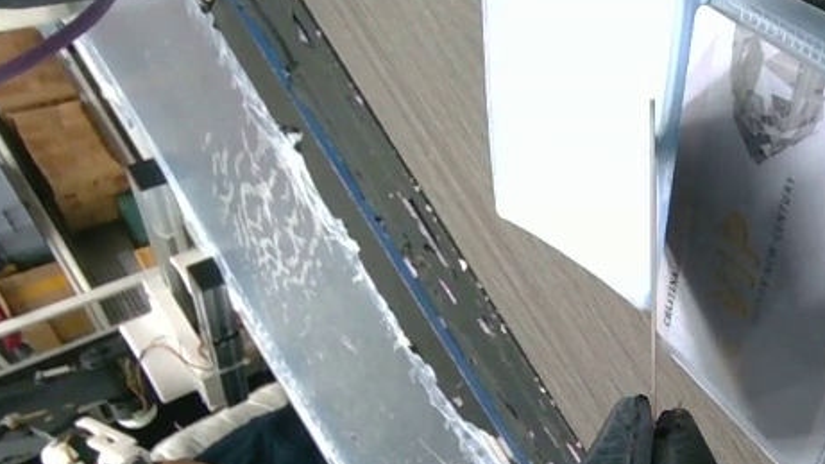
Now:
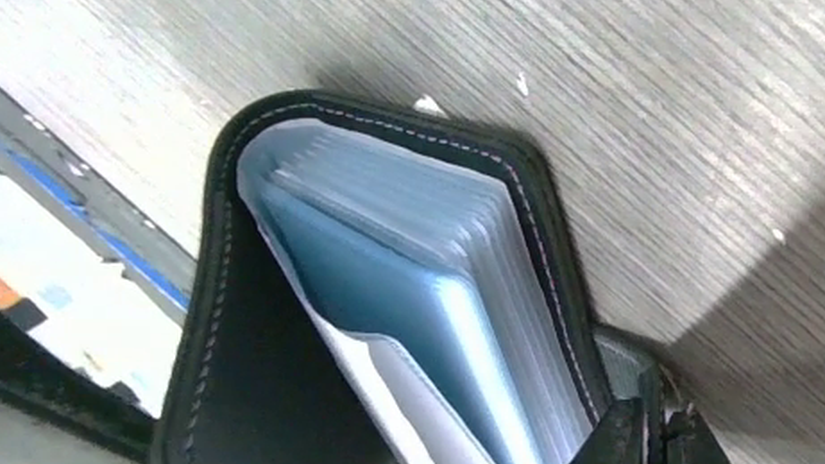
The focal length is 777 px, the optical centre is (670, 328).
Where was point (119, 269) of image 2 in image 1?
[294, 140]
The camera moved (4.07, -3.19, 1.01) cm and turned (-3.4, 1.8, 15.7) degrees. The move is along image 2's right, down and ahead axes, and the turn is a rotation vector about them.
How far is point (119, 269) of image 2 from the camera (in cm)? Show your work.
Match in image 1: (294, 140)
Lens distortion: too large to triangulate
Depth ≈ 37.1 cm
